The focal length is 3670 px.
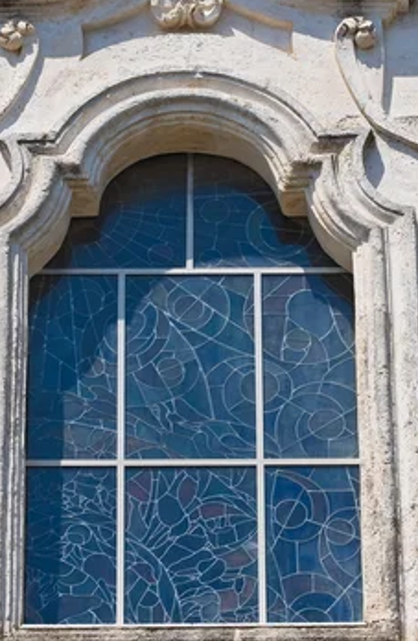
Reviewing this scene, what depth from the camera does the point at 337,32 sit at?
15.8 metres

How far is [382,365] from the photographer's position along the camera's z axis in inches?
593

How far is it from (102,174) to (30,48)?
25.3 inches

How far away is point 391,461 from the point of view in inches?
586

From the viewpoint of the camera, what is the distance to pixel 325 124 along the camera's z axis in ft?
51.4

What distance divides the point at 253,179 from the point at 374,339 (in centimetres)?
111

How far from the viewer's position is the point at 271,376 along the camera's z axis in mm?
15394

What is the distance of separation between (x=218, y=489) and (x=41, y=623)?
94 centimetres

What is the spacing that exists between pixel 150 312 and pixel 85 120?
0.87 meters

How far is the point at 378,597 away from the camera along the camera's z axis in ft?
48.0

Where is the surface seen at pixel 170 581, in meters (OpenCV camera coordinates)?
(-0.16, 1.06, 14.99)

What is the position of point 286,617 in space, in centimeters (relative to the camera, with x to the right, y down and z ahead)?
(31, 120, 1489)

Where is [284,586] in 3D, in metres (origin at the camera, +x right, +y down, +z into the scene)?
(0.31, 1.08, 14.97)

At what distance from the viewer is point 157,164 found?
1589cm

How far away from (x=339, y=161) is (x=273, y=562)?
1763mm

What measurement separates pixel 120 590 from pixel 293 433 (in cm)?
100

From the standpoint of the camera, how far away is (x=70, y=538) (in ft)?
49.4

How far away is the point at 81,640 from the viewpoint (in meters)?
14.5
